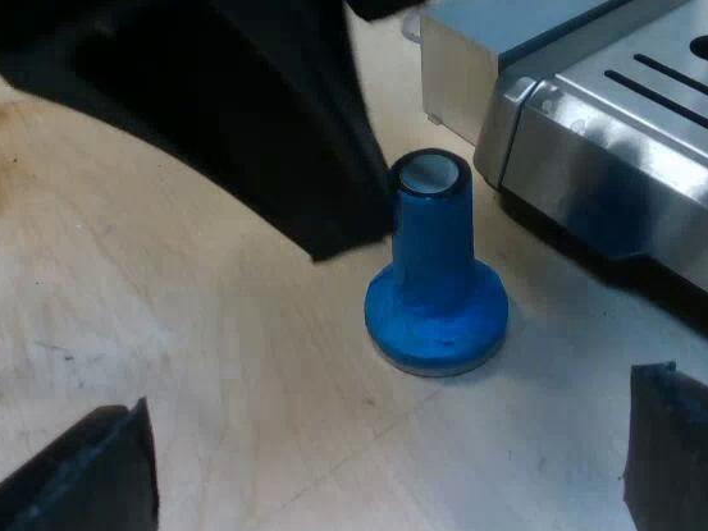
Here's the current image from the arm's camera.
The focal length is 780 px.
- Are the camera and the spot at (574, 44) separated by more than 21 in?
A: No B: Yes
- A
- The tamper at pixel (435, 277) closer than the spot at (249, 173)?
A: Yes B: No
- B
- I need the actual distance from the spot at (144, 314) to the tamper at pixel (435, 277), not the on-screen one.
A: 18 in B: 9 in C: 5 in D: 36 in
- C
- Is the spot at (464, 190) set back farther from the camera than the spot at (558, 81)?
A: No B: Yes
- A
- If I'm looking through this camera, how far away is the spot at (144, 314)?
A: 8 in B: 17 in C: 12 in
- C
- How far does the camera sit from the spot at (656, 440) in inches? No need to be exact.
- 4 in
